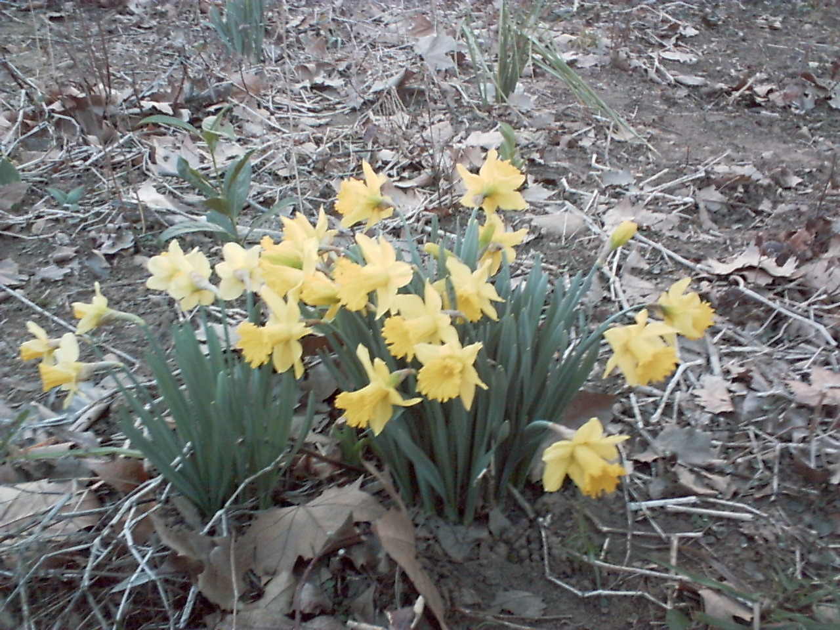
The daffodil at (373, 396) has a width of 2.8 in.
The z-distance from the camera to the daffodil at (373, 396) is 32.9 in.
